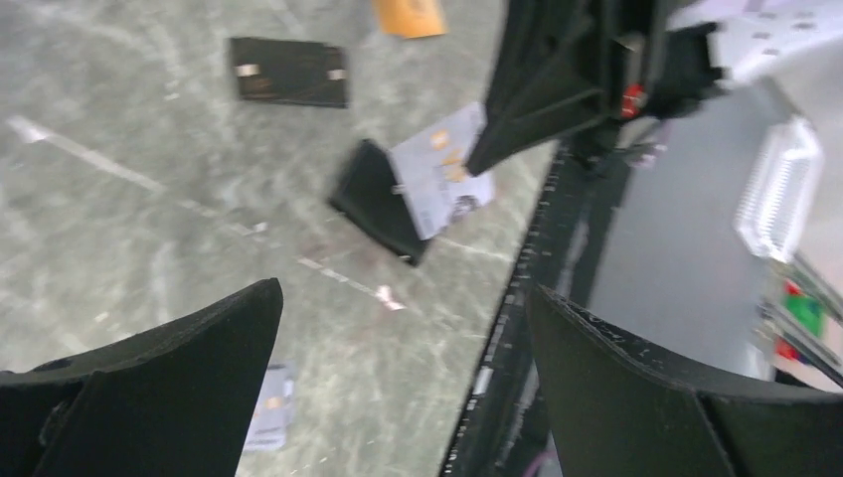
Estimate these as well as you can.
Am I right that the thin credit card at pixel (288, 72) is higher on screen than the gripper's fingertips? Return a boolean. true
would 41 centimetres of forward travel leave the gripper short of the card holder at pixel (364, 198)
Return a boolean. false
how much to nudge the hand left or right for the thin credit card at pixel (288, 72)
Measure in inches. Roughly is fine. 4 inches to the left
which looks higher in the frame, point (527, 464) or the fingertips the fingertips
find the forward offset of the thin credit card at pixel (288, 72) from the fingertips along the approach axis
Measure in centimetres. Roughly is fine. 27 centimetres
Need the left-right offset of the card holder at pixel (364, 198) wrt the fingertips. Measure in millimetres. 47 millimetres to the left
